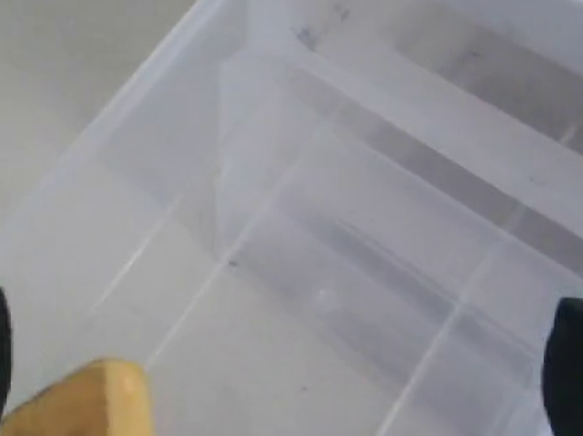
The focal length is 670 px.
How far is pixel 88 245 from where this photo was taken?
376 millimetres

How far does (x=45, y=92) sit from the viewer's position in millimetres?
444

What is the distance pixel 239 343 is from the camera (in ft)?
1.122

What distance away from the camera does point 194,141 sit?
42.1 centimetres

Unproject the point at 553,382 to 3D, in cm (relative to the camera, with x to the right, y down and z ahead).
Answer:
(4.6, 2.9, 12.1)

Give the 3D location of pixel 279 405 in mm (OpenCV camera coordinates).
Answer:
(-5, 88, 325)

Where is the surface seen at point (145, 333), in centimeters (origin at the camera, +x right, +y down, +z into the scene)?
(-7.4, 5.8, 34.5)

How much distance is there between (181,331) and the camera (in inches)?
13.62

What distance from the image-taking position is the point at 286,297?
358mm

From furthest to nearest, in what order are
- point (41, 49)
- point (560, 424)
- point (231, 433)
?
1. point (41, 49)
2. point (231, 433)
3. point (560, 424)

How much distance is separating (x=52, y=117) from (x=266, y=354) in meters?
0.216

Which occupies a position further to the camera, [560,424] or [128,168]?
[128,168]

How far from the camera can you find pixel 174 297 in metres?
0.357

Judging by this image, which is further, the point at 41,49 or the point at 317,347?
the point at 41,49

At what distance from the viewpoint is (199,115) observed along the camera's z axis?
43.4 cm

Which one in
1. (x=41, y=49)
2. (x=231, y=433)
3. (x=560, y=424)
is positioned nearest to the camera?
(x=560, y=424)

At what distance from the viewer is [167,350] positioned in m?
0.340

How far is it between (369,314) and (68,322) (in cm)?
15.3

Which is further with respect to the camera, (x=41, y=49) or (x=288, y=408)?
(x=41, y=49)

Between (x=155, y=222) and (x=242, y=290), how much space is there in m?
0.068

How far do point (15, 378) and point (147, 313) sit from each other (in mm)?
67

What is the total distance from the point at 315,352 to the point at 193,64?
226 millimetres
